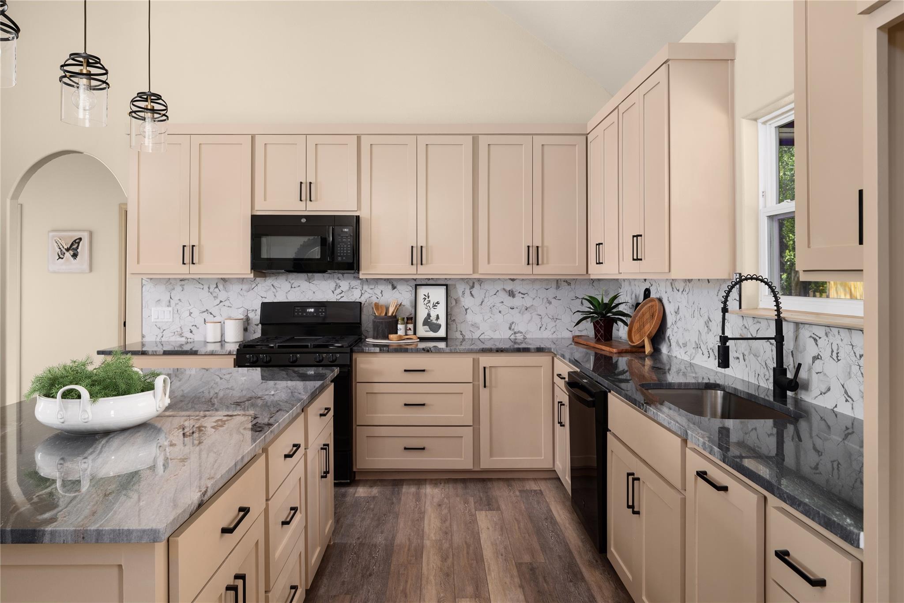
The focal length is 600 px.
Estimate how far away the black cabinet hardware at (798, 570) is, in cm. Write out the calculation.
Opposite edges: (775, 549), (824, 587)
Physical span ≈ 12.8 cm
Apparent span = √((824 − 775)² + (587 − 549)²) = 62 px
Distance from the camera = focal length × physical span / apparent span = 600 × 12.8 / 62 = 123.9 cm
